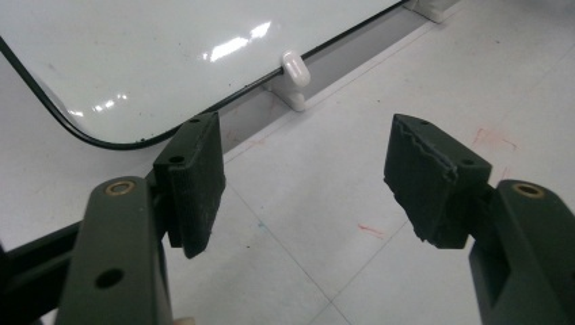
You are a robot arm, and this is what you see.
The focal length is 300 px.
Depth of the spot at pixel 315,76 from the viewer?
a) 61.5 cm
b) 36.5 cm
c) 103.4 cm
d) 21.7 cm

d

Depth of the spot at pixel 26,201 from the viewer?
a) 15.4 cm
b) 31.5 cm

a

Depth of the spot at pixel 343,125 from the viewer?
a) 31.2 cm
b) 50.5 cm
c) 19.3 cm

c

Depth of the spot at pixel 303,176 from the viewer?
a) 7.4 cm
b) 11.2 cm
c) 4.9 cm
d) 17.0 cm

d

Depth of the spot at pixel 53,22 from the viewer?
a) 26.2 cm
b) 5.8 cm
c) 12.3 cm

c

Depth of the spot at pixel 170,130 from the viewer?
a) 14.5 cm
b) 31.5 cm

a

